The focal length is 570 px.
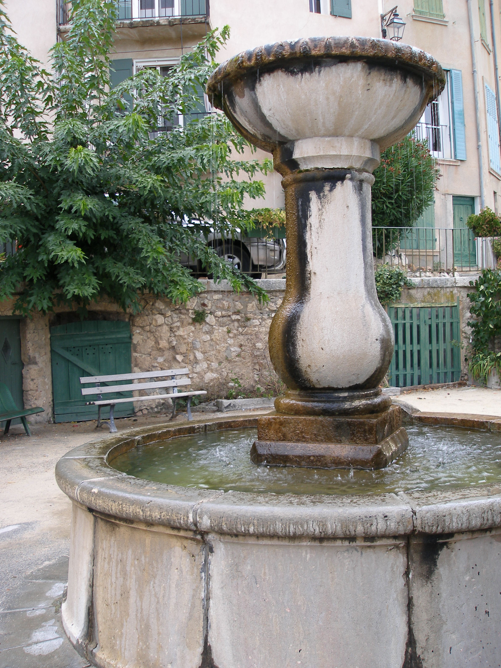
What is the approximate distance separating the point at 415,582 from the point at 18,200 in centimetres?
649

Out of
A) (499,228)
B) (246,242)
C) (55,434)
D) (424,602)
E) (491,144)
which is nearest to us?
(424,602)

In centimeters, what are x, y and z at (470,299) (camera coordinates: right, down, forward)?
(433, -67, 1127)

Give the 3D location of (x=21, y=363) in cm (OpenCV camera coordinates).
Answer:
(-358, 45, 897)

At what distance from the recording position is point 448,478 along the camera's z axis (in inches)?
106

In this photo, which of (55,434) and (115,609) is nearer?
(115,609)

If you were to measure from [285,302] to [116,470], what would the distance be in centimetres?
122

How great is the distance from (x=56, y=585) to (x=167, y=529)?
1465 millimetres

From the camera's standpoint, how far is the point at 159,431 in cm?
386

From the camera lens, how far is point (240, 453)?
334 cm

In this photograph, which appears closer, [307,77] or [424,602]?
[424,602]

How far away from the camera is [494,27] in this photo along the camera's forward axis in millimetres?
16098

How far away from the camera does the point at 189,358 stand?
31.2 ft

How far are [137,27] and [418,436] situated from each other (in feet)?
40.7

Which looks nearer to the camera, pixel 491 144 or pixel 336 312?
pixel 336 312

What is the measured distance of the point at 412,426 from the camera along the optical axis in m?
4.03

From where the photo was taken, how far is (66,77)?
775cm

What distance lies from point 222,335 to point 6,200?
3.92 meters

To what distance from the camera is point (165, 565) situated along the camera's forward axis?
2.07 metres

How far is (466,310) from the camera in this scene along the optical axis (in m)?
11.4

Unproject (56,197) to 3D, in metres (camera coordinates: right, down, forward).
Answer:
(-2.61, -1.84, 7.69)

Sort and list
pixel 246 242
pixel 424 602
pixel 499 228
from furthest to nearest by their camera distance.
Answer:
1. pixel 499 228
2. pixel 246 242
3. pixel 424 602

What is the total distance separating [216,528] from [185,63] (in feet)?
25.8
